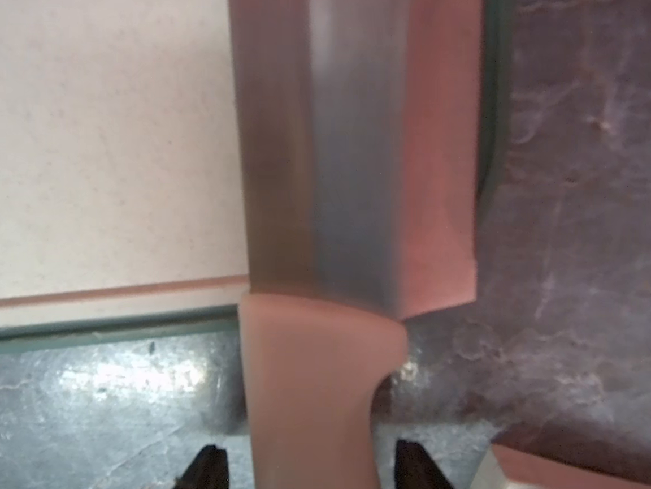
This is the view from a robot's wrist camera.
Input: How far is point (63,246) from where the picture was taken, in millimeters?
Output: 83
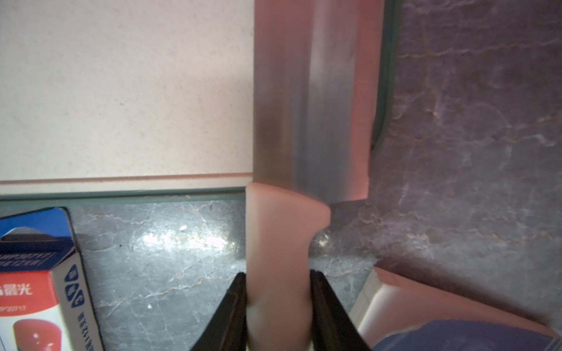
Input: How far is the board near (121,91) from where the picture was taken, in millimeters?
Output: 85
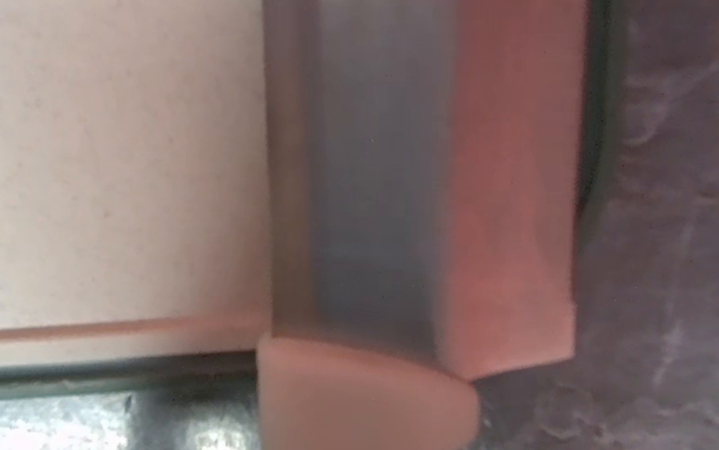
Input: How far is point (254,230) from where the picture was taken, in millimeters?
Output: 95
